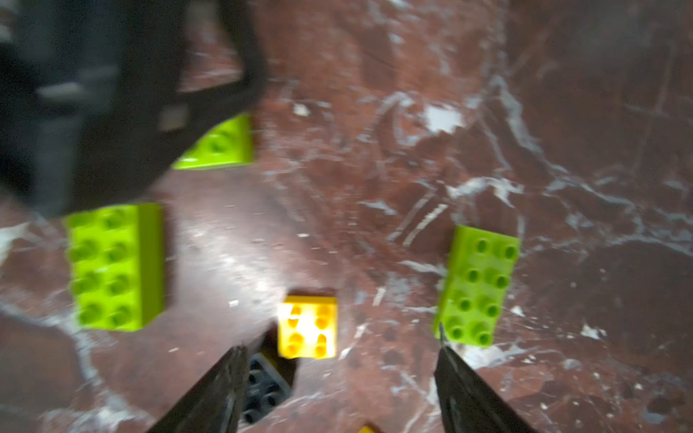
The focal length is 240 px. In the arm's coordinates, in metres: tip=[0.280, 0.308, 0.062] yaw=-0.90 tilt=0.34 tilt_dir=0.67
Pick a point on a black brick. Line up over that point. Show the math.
Black brick: at (265, 390)
Going straight down, the gripper lands at: (341, 293)
Offset right in the image ≈ -0.043 m
Offset up in the image ≈ -0.044 m
Image right, in the arm's axes = (cos(yaw), sin(yaw)) = (cos(-0.90), sin(-0.90)) = (0.622, -0.783)
Image up, in the arm's axes = (-sin(yaw), cos(yaw)) = (0.783, 0.622)
Move = offset right * image right + offset up * image up = -0.043 * (0.622, -0.783) + (-0.044) * (0.783, 0.622) = (-0.061, 0.006) m
Target = tip + move = (0.280, 0.308) + (-0.061, 0.006) = (0.219, 0.314) m
Length of the move = sqrt((-0.061)^2 + 0.006^2) = 0.061 m
Lined up to begin with (within 0.02 m)? 0.061 >= 0.02, so no
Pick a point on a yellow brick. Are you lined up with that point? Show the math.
Yellow brick: at (307, 327)
Going straight down, the gripper lands at: (341, 293)
Offset right in the image ≈ -0.020 m
Offset up in the image ≈ -0.014 m
Image right, in the arm's axes = (cos(yaw), sin(yaw)) = (cos(-0.90), sin(-0.90)) = (0.622, -0.783)
Image up, in the arm's axes = (-sin(yaw), cos(yaw)) = (0.783, 0.622)
Move = offset right * image right + offset up * image up = -0.020 * (0.622, -0.783) + (-0.014) * (0.783, 0.622) = (-0.023, 0.007) m
Target = tip + move = (0.280, 0.308) + (-0.023, 0.007) = (0.257, 0.315) m
Length of the move = sqrt((-0.023)^2 + 0.007^2) = 0.024 m
Lined up (within 0.02 m)? 0.024 >= 0.02, so no
